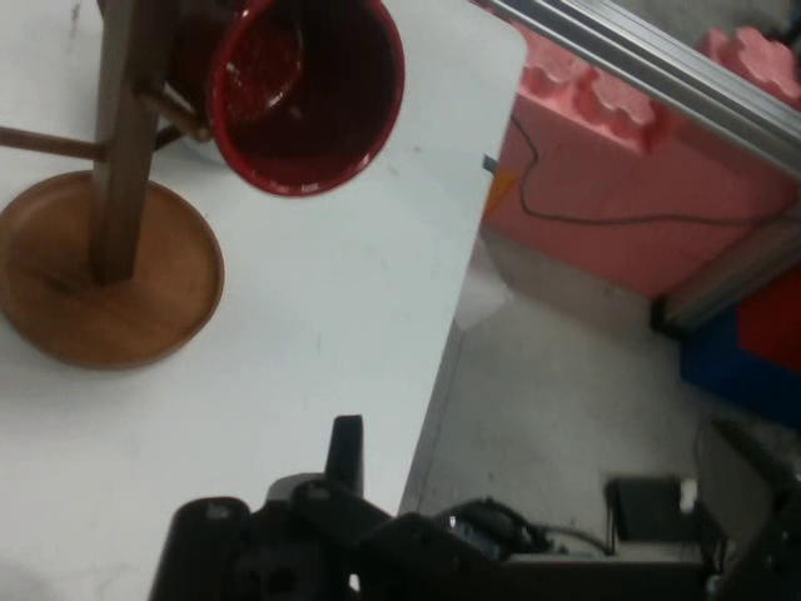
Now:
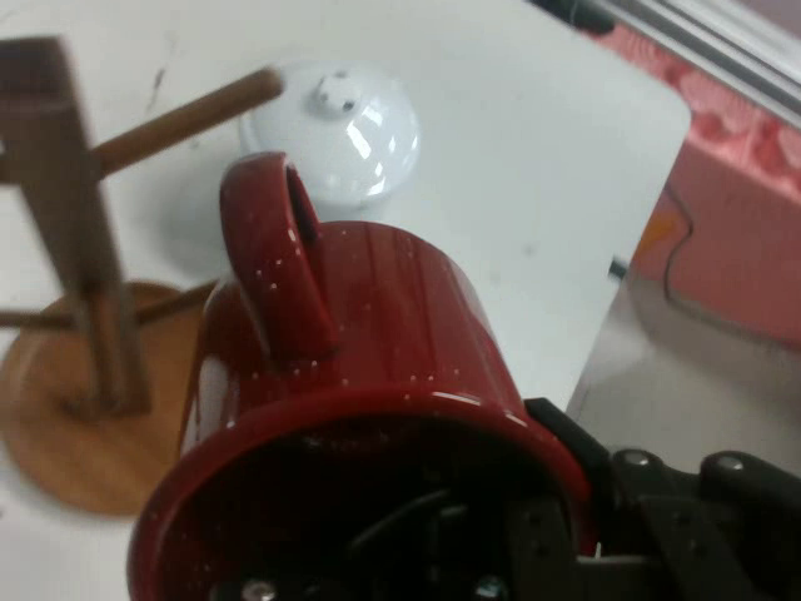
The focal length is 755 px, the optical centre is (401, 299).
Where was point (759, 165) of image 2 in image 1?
[580, 113]
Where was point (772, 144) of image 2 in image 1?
[588, 95]
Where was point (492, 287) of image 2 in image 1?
[393, 177]
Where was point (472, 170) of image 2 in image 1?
hidden
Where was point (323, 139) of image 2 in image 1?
hidden
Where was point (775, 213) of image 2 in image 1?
[597, 154]
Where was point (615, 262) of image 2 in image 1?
[486, 158]
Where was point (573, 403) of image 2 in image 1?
[453, 343]
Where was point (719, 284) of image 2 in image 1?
[559, 228]
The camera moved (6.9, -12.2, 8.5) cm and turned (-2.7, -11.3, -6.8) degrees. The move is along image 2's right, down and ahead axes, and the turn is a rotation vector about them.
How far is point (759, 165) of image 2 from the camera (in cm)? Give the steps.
In image 1: (580, 113)
Lens distortion: small
With the camera's turn undone = (580, 113) rotated by (2.7, 11.3, 6.8) degrees = (776, 93)
Parallax in y = 93 − 165 = -72 px
Pixels from centre = 93 − 299 = -206 px
Depth = (focal length × move down − pixels from centre × move ahead) / parallax = (755 × (-12.2) − (-206) × 8.5) / (-72) = (-9211 − (-1751)) / (-72) = -7460 / (-72) = 103.6 cm
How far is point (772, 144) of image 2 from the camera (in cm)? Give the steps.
In image 1: (588, 95)
Lens distortion: small
With the camera's turn undone = (588, 95) rotated by (2.7, 11.3, 6.8) degrees = (788, 74)
Parallax in y = 74 − 144 = -70 px
Pixels from centre = 74 − 299 = -225 px
Depth = (focal length × move down − pixels from centre × move ahead) / parallax = (755 × (-12.2) − (-225) × 8.5) / (-70) = (-9211 − (-1912.5)) / (-70) = -7298.5 / (-70) = 104.3 cm
